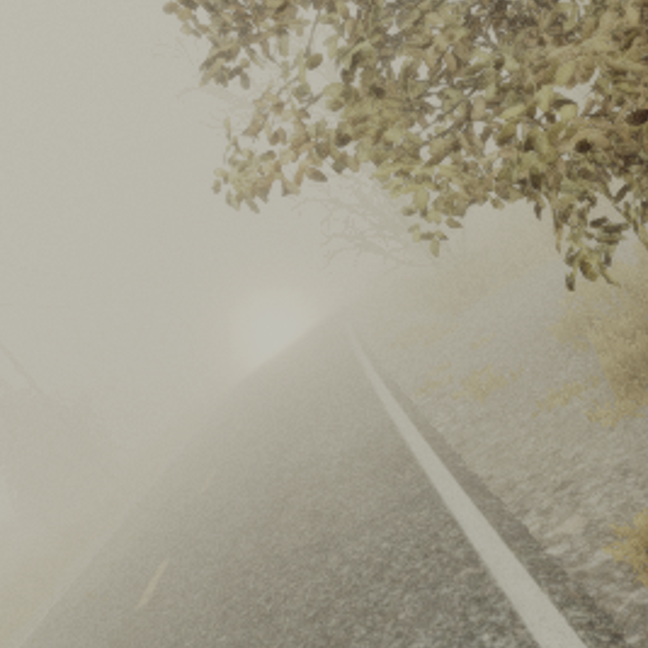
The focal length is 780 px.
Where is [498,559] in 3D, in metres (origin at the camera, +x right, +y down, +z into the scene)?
(0.99, 1.39, 4.64)

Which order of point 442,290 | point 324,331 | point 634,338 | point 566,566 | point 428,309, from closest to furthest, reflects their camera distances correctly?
point 566,566, point 634,338, point 442,290, point 428,309, point 324,331

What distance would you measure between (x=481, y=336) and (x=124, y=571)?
21.1 ft

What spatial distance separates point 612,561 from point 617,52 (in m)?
2.53

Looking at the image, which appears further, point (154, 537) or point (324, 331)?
point (324, 331)

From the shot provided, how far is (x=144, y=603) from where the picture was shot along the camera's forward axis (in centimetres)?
861

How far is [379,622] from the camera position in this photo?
15.4 ft

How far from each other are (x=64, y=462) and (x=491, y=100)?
105 feet

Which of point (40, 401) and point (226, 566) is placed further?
point (40, 401)

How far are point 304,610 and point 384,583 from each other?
729 millimetres

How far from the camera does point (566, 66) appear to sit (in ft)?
9.97

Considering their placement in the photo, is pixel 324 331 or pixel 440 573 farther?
pixel 324 331

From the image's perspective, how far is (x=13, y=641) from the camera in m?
13.9

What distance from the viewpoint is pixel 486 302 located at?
574 inches

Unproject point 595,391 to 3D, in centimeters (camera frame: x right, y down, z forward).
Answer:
(221, 59, 672)

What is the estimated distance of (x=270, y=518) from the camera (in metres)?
8.67

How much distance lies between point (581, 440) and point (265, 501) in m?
4.71

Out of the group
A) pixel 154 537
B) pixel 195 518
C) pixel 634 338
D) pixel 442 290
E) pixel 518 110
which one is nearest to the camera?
pixel 518 110

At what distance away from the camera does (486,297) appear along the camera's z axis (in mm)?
15084

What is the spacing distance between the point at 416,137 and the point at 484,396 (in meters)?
5.31

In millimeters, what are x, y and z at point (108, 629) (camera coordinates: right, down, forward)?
(-2511, 3537, 8574)

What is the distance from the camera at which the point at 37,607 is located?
1584 cm

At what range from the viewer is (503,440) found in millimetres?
6983
